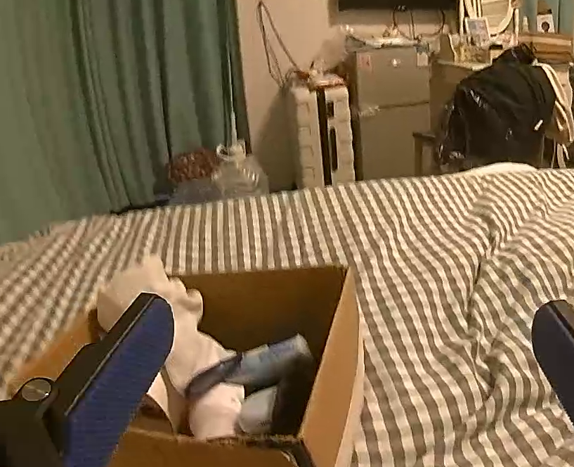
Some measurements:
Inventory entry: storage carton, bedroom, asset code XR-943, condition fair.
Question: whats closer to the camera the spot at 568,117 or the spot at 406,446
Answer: The spot at 406,446

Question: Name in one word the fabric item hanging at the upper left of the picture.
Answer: Curtain

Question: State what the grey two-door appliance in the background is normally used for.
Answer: It is used for keeping food and drinks cold.

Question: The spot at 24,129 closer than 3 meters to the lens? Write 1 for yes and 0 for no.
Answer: 1

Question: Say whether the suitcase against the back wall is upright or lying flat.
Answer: The suitcase is standing upright.

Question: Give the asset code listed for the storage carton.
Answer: XR-943

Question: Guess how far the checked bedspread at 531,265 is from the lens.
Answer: ~0.46 meters

